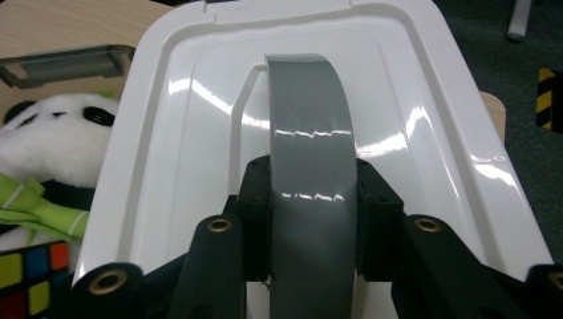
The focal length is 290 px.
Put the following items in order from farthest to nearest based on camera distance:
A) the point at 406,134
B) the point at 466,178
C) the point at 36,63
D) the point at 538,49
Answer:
the point at 538,49 > the point at 36,63 > the point at 406,134 > the point at 466,178

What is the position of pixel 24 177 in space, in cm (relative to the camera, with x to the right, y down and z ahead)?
(-18.4, 1.3, 20.6)

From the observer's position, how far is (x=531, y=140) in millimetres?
1101

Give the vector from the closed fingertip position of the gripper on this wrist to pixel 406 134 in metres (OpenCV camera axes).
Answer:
(0.049, -0.018, 0.021)

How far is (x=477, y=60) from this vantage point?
4.279ft

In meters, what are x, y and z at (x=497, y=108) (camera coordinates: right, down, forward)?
(0.284, -0.067, 0.375)

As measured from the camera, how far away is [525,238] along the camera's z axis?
9.1cm

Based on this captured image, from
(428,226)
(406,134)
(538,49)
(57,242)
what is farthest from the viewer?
(538,49)

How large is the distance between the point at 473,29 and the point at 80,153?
1.737m

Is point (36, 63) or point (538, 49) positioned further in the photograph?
point (538, 49)

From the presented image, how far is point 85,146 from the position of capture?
211 mm

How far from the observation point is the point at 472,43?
4.455 ft

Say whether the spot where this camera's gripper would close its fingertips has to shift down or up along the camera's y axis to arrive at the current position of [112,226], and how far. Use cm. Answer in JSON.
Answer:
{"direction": "down", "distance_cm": 2.2}

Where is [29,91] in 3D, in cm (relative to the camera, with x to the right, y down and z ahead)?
(-22.6, -6.1, 25.8)

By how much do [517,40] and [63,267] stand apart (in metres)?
1.817

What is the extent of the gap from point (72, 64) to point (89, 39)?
0.829 ft

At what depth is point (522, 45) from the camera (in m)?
1.346

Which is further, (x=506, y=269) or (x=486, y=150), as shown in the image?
(x=486, y=150)

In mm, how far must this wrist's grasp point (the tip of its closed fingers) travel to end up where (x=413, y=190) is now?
45

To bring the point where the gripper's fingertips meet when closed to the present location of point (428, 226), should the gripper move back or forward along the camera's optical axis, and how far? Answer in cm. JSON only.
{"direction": "back", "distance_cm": 4.3}

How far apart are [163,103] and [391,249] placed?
0.484 ft

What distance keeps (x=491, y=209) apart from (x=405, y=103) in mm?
66

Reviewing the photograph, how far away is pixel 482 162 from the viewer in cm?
10.5

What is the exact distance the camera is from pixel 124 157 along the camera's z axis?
14.3 cm

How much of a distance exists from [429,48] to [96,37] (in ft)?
1.609

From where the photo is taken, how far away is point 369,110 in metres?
0.145

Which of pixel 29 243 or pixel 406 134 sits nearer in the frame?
pixel 406 134
